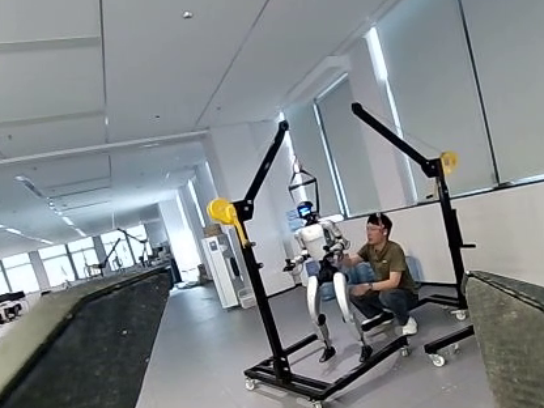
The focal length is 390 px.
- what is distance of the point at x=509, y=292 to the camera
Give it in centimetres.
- I'd say 7.1 centimetres.
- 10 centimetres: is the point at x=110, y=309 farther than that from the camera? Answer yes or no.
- No
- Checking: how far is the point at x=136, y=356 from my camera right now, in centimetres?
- 8.6 centimetres or so.
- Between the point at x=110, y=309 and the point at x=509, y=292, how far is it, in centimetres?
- That's roughly 7.7 centimetres.
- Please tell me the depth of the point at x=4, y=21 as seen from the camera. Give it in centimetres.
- Approximately 259.4 centimetres.
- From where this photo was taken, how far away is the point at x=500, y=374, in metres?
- Estimated at 0.071 metres.
